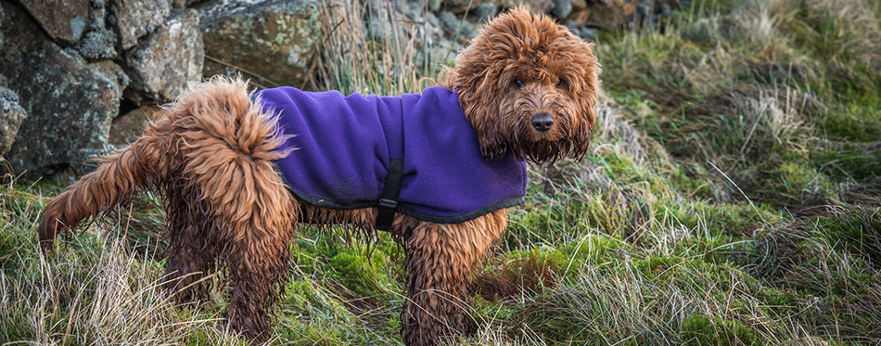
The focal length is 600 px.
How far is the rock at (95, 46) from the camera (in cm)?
400.8
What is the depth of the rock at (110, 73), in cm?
411.7
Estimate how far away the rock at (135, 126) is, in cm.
435.5
